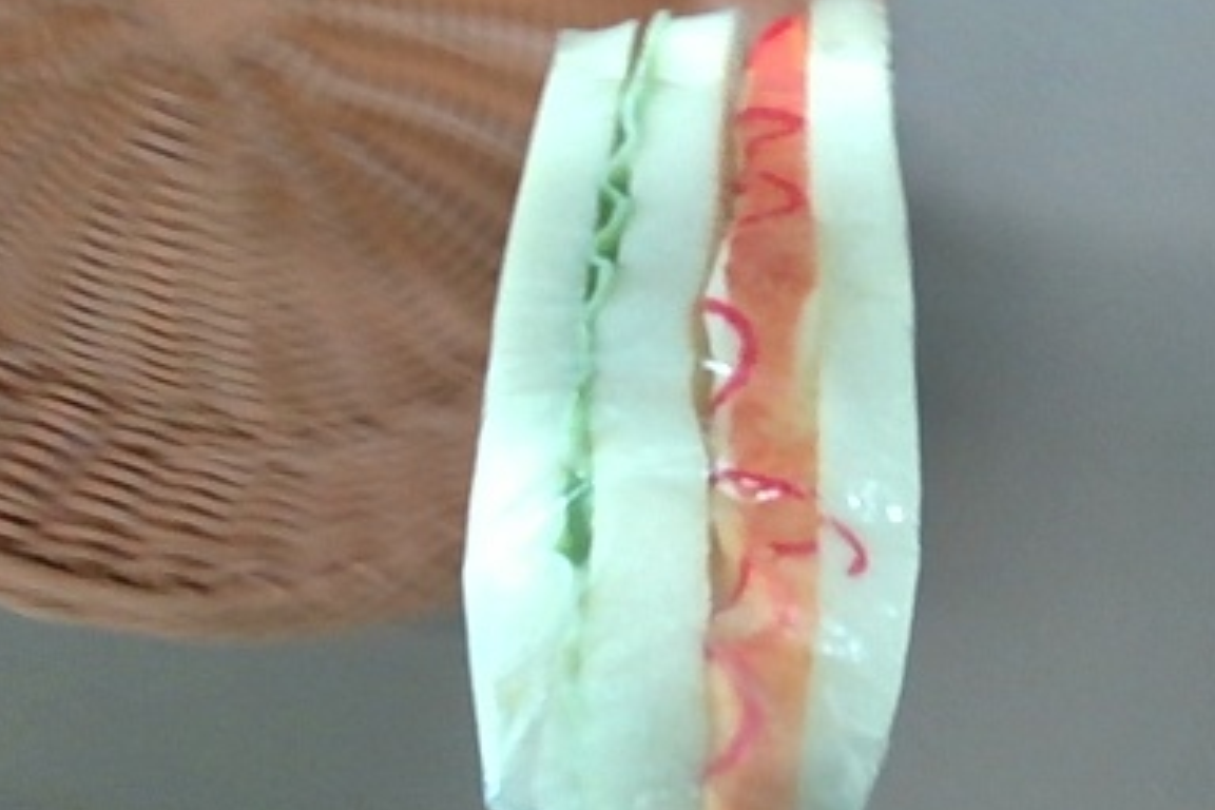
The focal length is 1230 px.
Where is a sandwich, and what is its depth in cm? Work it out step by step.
Pixel: (691, 526)
Edge pixels: (466, 560), (919, 560)
Span in the image = 919 - 466 = 453 px
Real span ≈ 4.4 cm
Distance = focal length * real span / span in the image = 1230 * 4.4 / 453 = 11.9 cm
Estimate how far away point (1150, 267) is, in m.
0.307
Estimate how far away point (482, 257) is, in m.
0.300
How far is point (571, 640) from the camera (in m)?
0.112
